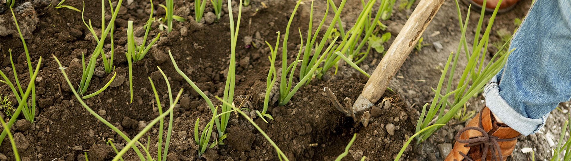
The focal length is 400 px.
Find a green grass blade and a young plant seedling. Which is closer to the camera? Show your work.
Green grass blade: pixel (195, 89), depth ≈ 84.0 cm
Young plant seedling: pixel (269, 80), depth ≈ 98.1 cm
Depths: 84.0 < 98.1
Closer: green grass blade
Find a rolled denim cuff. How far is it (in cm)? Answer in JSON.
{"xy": [510, 111], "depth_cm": 97.2}
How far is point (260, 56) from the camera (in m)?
1.323
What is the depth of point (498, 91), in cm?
100.4
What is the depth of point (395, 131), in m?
1.119
